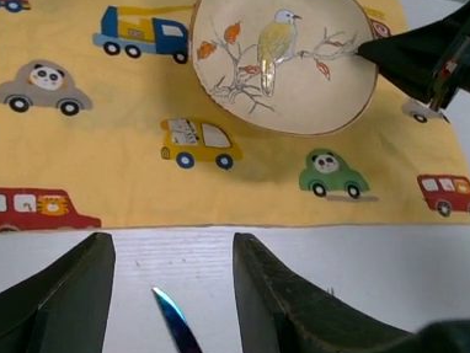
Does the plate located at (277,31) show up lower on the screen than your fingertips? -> No.
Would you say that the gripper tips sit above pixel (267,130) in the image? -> No.
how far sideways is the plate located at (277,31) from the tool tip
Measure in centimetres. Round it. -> Right: 10 centimetres.
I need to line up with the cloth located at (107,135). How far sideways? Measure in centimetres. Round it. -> Left: 7 centimetres.
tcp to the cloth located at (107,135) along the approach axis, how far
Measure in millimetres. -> 250 millimetres.
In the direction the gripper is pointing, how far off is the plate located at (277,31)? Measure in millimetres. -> 356 millimetres.
